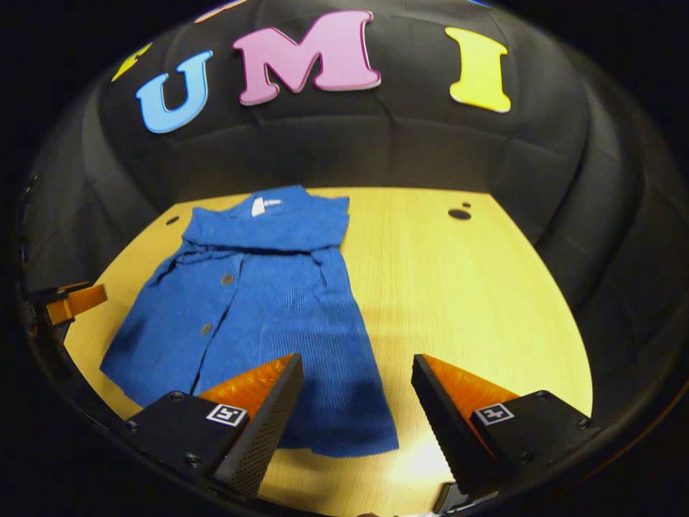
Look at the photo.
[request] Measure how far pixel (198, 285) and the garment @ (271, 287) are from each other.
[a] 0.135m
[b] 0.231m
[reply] [a] 0.135m
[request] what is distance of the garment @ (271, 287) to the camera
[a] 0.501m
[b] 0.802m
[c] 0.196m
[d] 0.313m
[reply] [d] 0.313m
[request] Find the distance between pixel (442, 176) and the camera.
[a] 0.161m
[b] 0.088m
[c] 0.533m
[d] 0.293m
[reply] [c] 0.533m
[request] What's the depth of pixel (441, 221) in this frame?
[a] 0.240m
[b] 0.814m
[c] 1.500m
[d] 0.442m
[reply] [d] 0.442m
